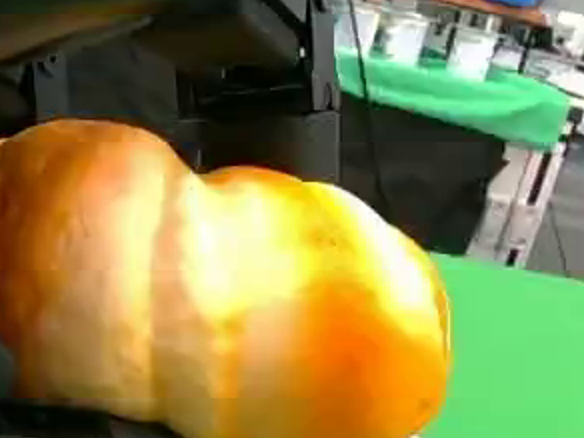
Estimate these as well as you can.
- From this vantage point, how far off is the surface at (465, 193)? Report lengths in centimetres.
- about 101.0 cm
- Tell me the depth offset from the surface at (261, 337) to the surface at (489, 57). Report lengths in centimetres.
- about 91.5 cm
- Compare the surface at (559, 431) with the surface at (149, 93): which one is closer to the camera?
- the surface at (559, 431)
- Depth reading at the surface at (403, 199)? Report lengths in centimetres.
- about 99.7 cm
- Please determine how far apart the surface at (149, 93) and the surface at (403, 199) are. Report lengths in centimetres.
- about 33.9 cm
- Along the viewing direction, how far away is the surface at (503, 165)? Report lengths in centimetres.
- about 100.8 cm
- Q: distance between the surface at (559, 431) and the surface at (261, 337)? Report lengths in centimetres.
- about 28.3 cm
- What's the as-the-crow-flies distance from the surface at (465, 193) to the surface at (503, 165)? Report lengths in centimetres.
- about 5.8 cm
